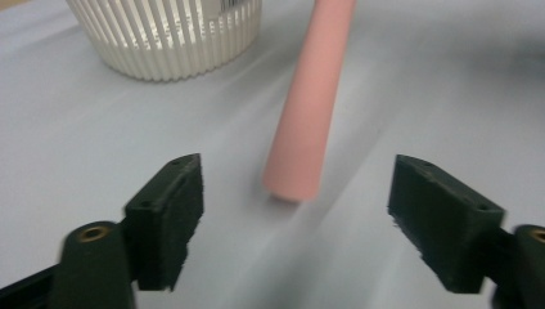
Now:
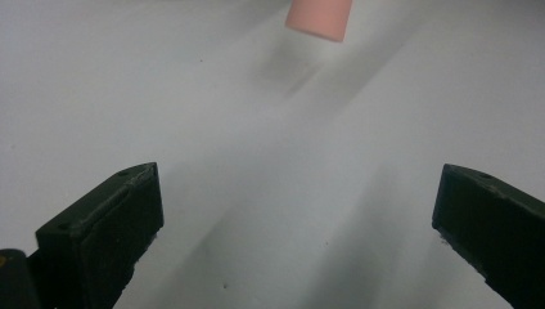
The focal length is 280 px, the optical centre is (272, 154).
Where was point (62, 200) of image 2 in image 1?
out of view
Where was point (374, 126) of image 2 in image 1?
[351, 227]
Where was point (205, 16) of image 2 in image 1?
[186, 101]
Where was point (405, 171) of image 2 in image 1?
[381, 280]
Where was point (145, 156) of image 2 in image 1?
hidden
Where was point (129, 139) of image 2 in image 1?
hidden
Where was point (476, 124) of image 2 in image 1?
hidden
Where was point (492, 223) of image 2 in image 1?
on the gripper
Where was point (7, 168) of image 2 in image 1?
out of view
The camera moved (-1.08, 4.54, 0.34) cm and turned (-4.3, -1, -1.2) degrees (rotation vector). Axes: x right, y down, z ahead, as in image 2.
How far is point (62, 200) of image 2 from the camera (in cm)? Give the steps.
In image 1: out of view, so can't triangulate
Depth by eye ≈ 12.6 cm
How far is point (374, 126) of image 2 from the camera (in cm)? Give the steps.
In image 1: (351, 227)
Lens distortion: small
With the camera's turn undone = (351, 227) rotated by (4.3, 1, 1.2) degrees = (354, 207)
Shift in y = 207 - 126 = 81 px
Pixels from centre = 207 - 154 = 53 px
Depth = (focal length · move down - pixels from centre · move ahead) / shift = (280 · 4.54 - 53 · 0.34) / 81 = (1271.2 - 18.02) / 81 = 1253.18 / 81 = 15.5 cm
